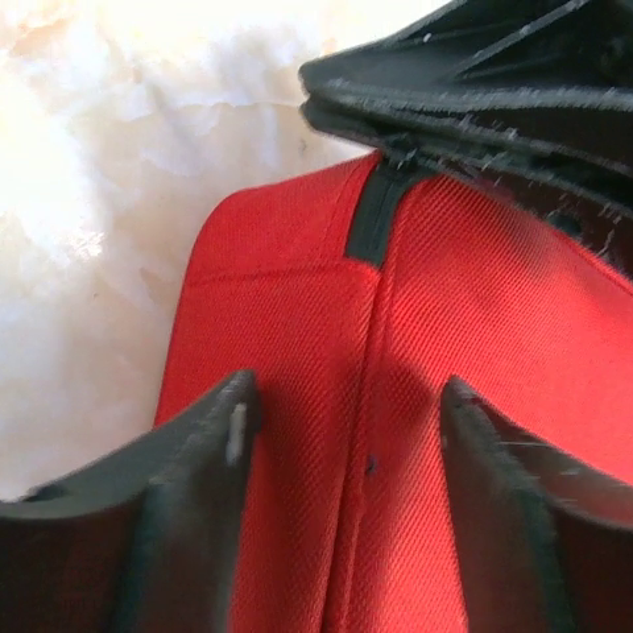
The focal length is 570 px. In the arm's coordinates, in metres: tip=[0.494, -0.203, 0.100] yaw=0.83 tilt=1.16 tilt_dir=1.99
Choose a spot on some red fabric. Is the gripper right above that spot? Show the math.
Red fabric: at (492, 306)
Where the gripper would land: (344, 390)
Offset right in the image ≈ 0.043 m
Offset up in the image ≈ 0.024 m
Image right, in the arm's axes = (cos(yaw), sin(yaw)) = (cos(0.83), sin(0.83)) = (0.675, 0.738)
Image up, in the arm's axes = (-sin(yaw), cos(yaw)) = (-0.738, 0.675)
Move = offset right × image right + offset up × image up = 0.043 × (0.675, 0.738) + 0.024 × (-0.738, 0.675) = (0.011, 0.048) m
Goal = tip + move = (0.494, -0.203) + (0.011, 0.048) = (0.505, -0.155) m
Distance to move = √(0.011² + 0.048²) = 0.049 m
Lined up (within 0.02 m)? 0.049 ≥ 0.02, so no
